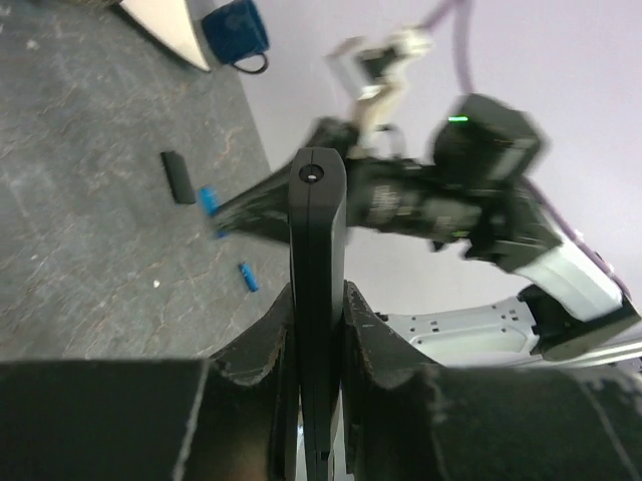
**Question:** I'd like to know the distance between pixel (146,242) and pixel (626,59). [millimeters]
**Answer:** 845 mm

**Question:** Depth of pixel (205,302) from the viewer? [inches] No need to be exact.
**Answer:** 16 in

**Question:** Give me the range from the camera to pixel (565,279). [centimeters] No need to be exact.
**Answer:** 41 cm

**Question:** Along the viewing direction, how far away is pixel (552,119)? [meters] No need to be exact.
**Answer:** 0.73 m

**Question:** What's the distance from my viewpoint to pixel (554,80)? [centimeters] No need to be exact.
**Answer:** 72 cm

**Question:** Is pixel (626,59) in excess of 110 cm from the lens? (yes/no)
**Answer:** No

